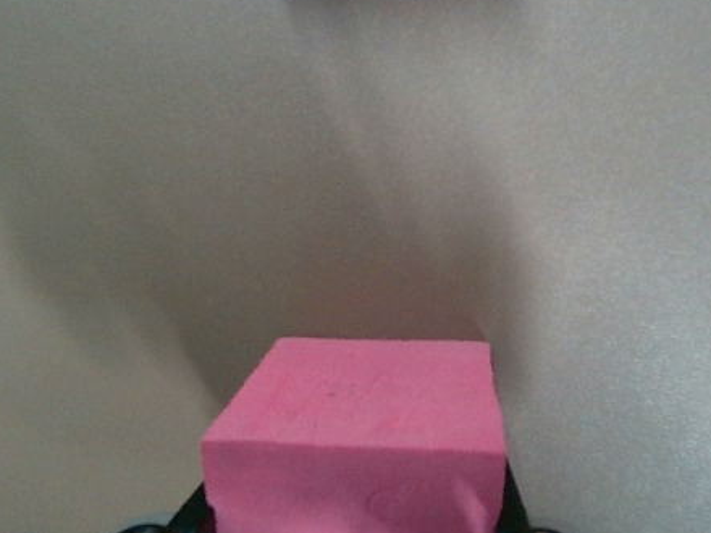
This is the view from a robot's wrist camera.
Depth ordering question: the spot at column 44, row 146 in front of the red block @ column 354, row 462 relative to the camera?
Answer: no
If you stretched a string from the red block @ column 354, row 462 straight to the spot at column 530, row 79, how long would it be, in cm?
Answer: roughly 10.2 centimetres
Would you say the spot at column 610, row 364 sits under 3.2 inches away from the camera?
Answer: no
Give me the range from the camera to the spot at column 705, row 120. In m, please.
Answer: 0.149 metres or so.
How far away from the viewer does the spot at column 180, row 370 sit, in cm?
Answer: Approximately 19.2 centimetres.
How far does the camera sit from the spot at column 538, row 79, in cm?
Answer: I'd estimate 15.5 centimetres.
